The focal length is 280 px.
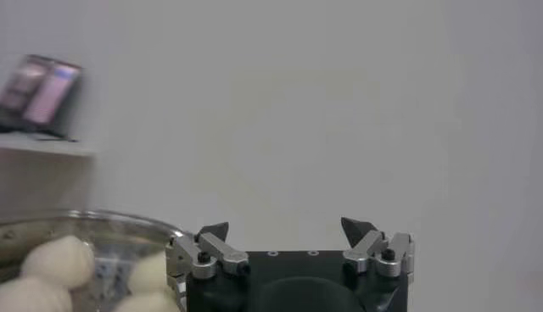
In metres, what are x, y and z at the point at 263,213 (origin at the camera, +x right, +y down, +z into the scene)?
(-0.023, 0.120, 0.644)

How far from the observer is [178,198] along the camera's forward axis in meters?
0.739

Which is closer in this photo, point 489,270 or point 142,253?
point 142,253

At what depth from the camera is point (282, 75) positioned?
0.674m

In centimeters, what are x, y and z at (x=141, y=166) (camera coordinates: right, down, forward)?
(-38.2, 1.6, 80.4)

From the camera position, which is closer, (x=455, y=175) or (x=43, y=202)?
(x=455, y=175)

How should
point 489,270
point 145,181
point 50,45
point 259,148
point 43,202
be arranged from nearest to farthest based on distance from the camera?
point 489,270 → point 259,148 → point 145,181 → point 43,202 → point 50,45

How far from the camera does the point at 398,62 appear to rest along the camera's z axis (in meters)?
0.567

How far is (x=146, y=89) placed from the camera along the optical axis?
2.768ft

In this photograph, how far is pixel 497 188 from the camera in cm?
48.0

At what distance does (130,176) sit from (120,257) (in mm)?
465

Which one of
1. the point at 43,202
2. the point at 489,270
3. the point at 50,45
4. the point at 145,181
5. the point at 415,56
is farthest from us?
the point at 50,45

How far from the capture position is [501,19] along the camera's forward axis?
19.71 inches

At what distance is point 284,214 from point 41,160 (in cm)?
93.1

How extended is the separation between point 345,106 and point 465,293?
1.340ft

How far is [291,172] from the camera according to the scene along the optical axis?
2.077ft

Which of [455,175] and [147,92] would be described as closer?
[455,175]

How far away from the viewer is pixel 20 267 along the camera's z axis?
0.337 m

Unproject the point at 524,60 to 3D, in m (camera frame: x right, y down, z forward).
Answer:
(0.439, -0.176, 0.484)

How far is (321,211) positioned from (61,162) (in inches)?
35.45

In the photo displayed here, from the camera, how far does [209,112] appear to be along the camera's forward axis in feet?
2.440

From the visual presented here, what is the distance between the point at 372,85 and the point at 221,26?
0.442 m

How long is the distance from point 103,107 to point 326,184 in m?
0.767
